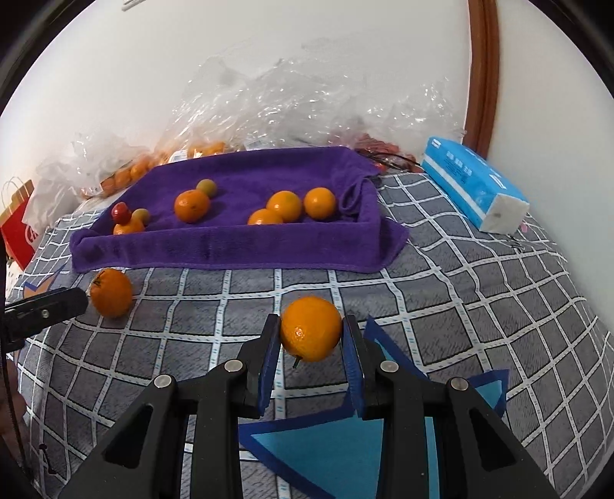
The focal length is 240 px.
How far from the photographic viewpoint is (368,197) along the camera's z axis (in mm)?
208

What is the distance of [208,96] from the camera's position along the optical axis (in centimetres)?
32.9

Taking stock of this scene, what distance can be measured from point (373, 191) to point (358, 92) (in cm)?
17.5

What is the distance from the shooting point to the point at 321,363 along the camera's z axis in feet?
0.430

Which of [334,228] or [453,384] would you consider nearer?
[453,384]

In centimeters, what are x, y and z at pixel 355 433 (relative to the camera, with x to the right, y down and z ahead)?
(2.3, 8.7, 9.5)

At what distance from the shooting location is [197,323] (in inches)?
5.98

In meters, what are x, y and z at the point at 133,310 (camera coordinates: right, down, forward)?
(-0.150, 0.042, 0.156)

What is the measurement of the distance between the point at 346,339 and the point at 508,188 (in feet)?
0.836

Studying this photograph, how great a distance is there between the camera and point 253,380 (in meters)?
0.072

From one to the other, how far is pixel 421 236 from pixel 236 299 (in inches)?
7.15

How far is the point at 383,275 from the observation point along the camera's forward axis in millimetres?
180

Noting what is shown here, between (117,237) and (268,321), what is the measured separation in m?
0.190

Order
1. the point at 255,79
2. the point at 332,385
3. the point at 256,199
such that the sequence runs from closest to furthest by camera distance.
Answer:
the point at 332,385 → the point at 256,199 → the point at 255,79

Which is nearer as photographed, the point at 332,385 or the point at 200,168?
the point at 332,385

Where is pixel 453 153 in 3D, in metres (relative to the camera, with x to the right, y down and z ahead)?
(0.183, -0.138, 0.241)

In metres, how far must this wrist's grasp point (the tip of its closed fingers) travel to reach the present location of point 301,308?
0.024

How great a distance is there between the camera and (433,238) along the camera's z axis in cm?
20.9

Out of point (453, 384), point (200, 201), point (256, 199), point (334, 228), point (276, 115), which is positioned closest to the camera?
point (453, 384)

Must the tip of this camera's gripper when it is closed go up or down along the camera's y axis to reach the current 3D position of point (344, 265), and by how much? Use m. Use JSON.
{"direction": "up", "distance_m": 0.033}

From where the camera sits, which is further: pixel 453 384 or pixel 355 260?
pixel 355 260

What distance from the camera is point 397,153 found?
1.132 ft

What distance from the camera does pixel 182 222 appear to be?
0.239 m

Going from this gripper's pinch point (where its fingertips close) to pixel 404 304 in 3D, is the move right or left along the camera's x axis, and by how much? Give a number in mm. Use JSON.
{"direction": "right", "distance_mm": 64}

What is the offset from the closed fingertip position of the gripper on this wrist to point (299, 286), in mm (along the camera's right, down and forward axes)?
(-10, -18, 44)

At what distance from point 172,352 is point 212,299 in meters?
0.052

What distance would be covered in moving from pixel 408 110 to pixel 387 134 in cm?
7.4
